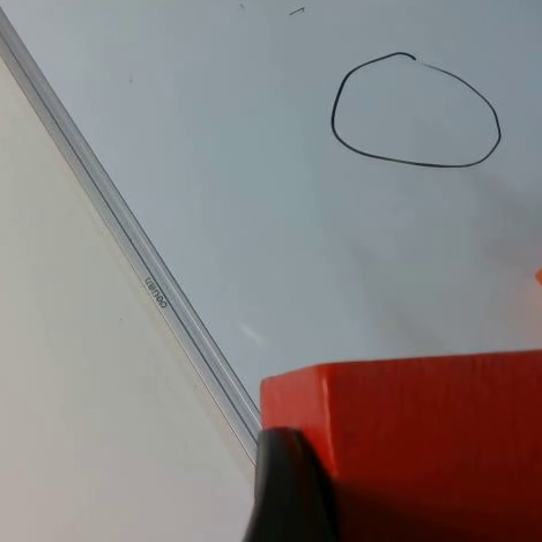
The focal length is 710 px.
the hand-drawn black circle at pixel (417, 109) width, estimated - 108 millimetres.
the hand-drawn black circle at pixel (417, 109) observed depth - 471 millimetres.
